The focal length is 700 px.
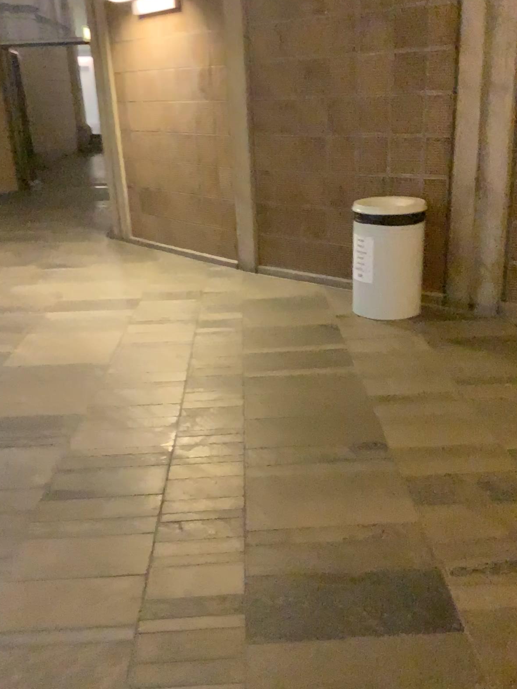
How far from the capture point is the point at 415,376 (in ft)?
11.7

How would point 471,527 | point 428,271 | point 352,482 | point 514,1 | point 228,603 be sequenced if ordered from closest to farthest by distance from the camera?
1. point 228,603
2. point 471,527
3. point 352,482
4. point 514,1
5. point 428,271

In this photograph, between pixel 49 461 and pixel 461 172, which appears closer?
pixel 49 461

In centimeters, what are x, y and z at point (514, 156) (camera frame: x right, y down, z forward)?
(153, -113, 415)

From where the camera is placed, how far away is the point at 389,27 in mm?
4409

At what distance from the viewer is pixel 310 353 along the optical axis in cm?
393

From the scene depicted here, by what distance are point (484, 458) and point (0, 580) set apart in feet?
5.95

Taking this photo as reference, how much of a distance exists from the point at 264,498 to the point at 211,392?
1005 millimetres

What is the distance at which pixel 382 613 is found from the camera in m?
1.96

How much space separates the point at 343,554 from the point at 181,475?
781 millimetres

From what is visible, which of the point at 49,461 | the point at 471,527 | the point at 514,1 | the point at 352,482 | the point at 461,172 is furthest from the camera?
the point at 461,172

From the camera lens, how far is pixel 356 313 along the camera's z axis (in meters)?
4.53

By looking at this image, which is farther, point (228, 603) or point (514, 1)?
point (514, 1)

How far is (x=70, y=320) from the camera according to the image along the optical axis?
4.65 meters

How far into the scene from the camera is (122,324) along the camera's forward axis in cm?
455

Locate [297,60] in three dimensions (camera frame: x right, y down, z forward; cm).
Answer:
(27, -202, 497)

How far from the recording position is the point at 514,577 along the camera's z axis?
2.07 metres

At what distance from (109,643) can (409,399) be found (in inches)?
73.8

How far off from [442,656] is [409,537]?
0.52m

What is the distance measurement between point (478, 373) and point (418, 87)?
1.96 metres

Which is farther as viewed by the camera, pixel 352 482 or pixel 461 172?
pixel 461 172

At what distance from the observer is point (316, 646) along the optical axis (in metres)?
1.85

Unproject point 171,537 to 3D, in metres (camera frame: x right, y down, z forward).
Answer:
(-0.29, 0.65, 2.35)
